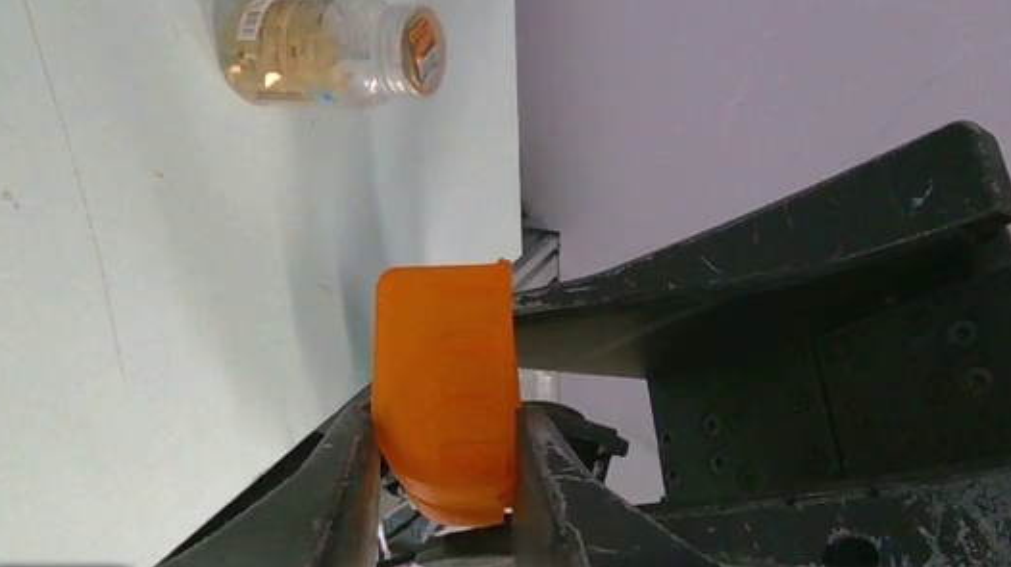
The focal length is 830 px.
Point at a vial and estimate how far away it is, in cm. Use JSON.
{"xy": [333, 50], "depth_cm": 35.2}
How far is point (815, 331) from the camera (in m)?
0.186
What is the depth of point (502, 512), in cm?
14.3
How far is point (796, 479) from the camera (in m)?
0.186
